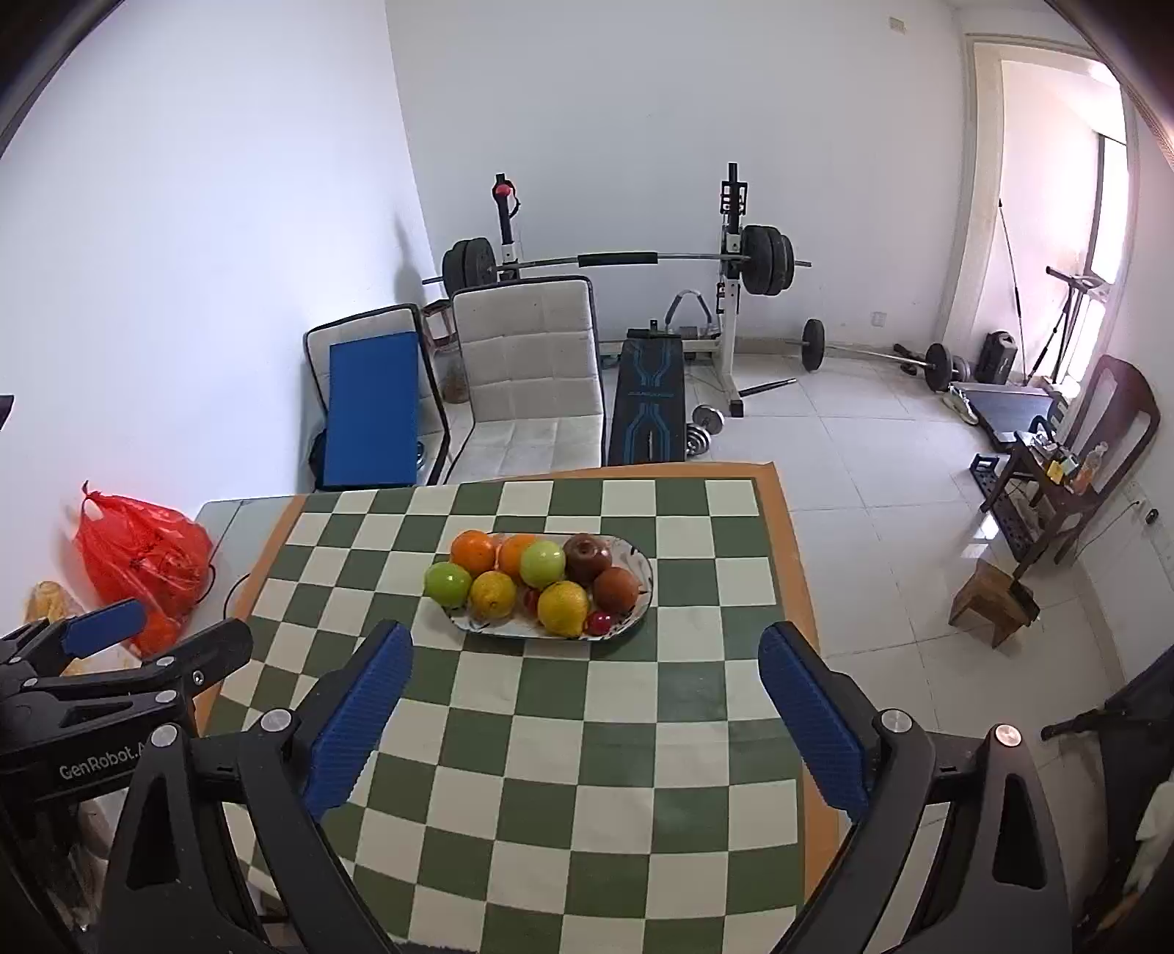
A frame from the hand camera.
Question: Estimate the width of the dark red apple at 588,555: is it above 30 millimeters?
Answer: Yes.

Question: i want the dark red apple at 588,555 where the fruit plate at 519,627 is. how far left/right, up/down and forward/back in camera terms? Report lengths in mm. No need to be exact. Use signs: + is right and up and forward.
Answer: -86, -92, -7

